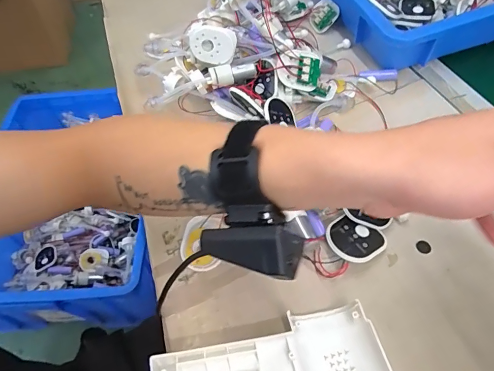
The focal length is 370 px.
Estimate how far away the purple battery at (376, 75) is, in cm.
50.0
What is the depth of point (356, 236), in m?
0.355
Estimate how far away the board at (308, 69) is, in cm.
46.6
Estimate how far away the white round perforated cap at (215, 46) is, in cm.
46.5
